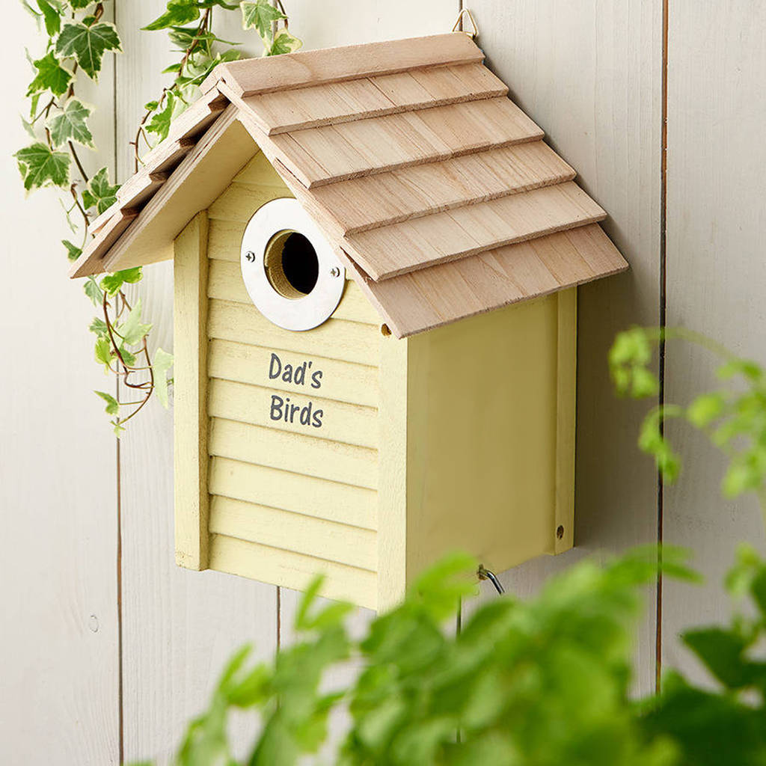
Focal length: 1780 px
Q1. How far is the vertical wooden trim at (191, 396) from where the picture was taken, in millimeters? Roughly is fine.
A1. Around 837 millimetres

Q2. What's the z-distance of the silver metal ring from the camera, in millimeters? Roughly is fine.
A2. Around 806 millimetres

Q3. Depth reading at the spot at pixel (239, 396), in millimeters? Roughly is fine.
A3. Around 827 millimetres

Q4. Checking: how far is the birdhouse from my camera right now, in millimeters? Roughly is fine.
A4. Around 773 millimetres

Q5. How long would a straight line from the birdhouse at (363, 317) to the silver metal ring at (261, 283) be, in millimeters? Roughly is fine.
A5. Around 60 millimetres

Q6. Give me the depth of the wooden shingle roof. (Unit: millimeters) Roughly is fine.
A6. Around 756 millimetres

